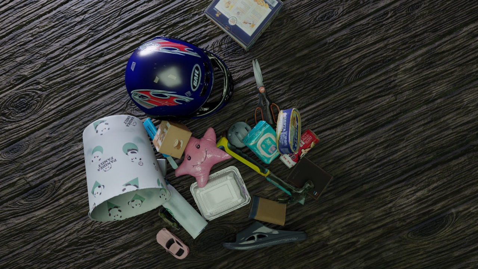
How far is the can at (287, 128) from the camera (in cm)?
105.9
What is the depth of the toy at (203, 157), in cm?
109.6
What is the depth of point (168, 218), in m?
1.105
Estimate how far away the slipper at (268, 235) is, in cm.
108.4
